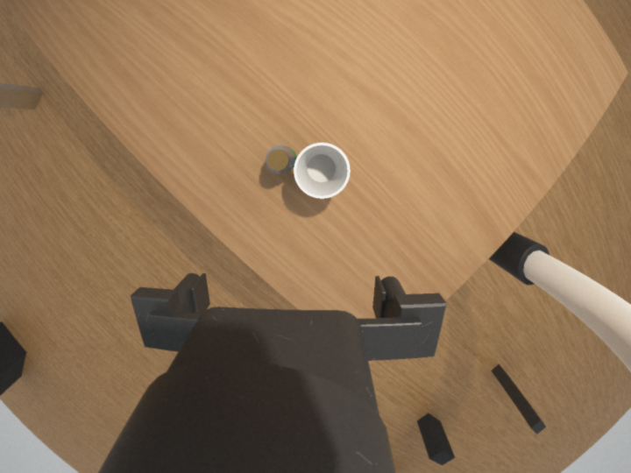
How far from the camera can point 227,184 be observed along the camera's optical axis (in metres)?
0.510

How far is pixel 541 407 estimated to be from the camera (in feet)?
5.730

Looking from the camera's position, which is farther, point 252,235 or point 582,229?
point 582,229

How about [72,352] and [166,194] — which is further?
[72,352]

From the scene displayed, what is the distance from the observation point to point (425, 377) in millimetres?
1617

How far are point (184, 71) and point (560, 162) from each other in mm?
751

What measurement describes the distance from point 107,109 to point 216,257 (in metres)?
1.030

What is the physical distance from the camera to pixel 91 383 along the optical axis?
1718 millimetres

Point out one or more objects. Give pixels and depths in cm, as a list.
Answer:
- bottle [280,159]: 41.5 cm
- cup [322,170]: 49.9 cm

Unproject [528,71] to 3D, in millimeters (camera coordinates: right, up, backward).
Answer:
(415, 323, -442)

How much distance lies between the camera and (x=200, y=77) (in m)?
0.462

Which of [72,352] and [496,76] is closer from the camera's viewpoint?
[496,76]

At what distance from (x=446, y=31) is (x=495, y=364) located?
6.205ft

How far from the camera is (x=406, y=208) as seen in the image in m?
0.517

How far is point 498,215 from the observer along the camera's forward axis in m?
0.517

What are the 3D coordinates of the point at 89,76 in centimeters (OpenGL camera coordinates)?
(-46.0, 32.6, -45.2)

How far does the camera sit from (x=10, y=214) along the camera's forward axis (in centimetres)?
139.2

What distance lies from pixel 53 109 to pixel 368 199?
6.198 feet
